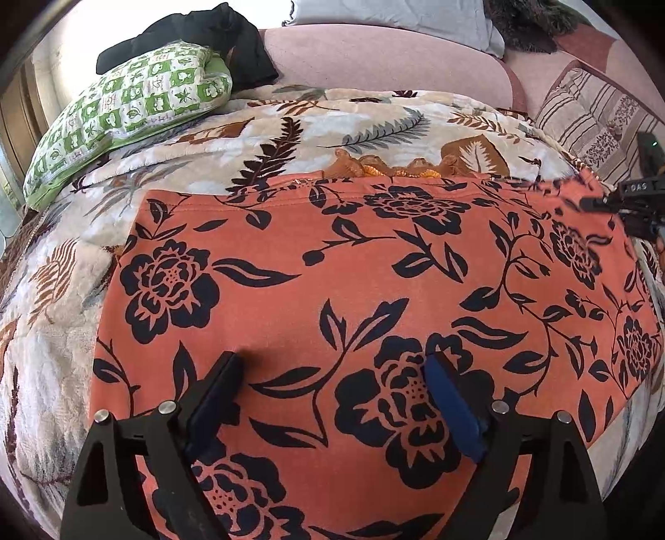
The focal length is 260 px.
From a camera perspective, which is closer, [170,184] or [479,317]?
[479,317]

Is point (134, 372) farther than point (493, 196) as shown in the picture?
No

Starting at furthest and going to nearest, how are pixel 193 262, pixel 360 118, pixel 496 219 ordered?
pixel 360 118 > pixel 496 219 > pixel 193 262

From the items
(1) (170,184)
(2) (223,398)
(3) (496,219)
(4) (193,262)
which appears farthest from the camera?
(1) (170,184)

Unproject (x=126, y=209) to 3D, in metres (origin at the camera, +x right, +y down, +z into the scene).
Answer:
(-0.243, -0.091, 0.222)

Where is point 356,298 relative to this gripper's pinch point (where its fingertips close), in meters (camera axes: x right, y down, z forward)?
(0.012, -0.029, -0.009)

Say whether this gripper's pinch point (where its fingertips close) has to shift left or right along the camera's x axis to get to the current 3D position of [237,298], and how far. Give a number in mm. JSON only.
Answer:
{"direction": "left", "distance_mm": 48}

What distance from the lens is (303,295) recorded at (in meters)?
0.122

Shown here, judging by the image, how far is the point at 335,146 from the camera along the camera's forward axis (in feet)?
0.944

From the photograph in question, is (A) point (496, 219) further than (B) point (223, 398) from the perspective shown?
Yes

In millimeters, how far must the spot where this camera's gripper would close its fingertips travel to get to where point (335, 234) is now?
66

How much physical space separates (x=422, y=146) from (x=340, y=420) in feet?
1.135

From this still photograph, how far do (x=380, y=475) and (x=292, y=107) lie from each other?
1.621ft

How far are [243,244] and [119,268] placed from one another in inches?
3.81

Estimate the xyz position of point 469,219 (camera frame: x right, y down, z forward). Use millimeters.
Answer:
(96, -46, 156)

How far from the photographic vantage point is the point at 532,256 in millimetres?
149

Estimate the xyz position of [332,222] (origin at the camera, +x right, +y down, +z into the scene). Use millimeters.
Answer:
(0, -40, 158)

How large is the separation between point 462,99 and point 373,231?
57.3cm

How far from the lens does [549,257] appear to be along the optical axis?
0.499ft

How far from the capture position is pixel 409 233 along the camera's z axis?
0.142m

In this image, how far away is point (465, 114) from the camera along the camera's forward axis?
0.391m

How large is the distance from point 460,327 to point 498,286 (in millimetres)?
44

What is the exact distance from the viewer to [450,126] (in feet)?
1.147

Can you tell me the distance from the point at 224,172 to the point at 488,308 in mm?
289

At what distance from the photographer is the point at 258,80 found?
37.5cm

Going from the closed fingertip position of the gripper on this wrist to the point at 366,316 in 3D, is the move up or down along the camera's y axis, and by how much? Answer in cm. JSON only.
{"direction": "up", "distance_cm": 2.0}

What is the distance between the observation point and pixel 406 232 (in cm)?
14.2
